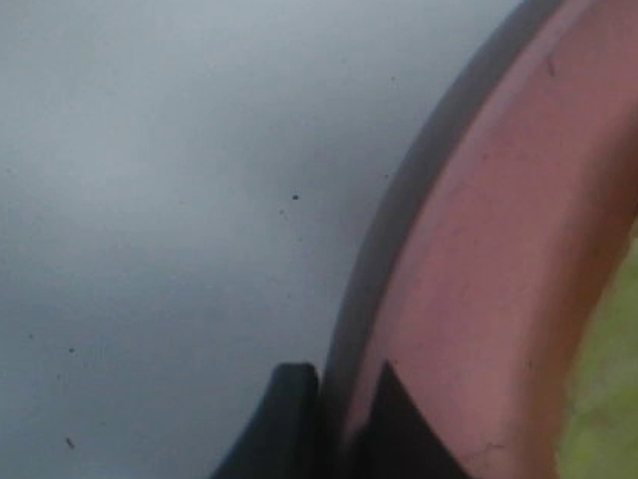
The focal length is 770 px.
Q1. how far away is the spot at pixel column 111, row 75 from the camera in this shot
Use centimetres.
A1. 20.7 cm

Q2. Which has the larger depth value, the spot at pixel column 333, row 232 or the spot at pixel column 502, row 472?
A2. the spot at pixel column 333, row 232

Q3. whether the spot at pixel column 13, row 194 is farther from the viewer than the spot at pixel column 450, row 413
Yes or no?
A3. yes

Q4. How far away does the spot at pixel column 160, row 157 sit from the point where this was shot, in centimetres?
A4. 21.8 cm

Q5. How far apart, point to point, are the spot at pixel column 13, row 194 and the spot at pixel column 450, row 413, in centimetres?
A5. 14.2 cm

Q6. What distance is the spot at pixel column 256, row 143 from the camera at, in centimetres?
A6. 22.6 cm

